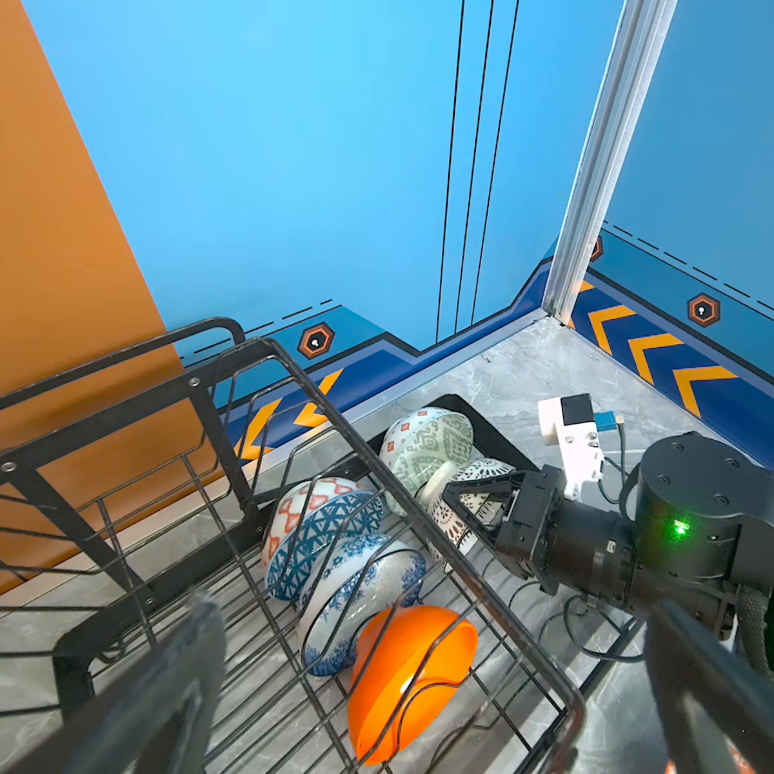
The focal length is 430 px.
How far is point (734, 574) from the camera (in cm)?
22.6
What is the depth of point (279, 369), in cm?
49.5
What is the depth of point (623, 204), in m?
0.65
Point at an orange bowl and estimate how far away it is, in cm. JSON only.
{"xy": [416, 627], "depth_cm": 31.7}
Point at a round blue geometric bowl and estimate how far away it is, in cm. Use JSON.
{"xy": [287, 573], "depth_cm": 35.0}
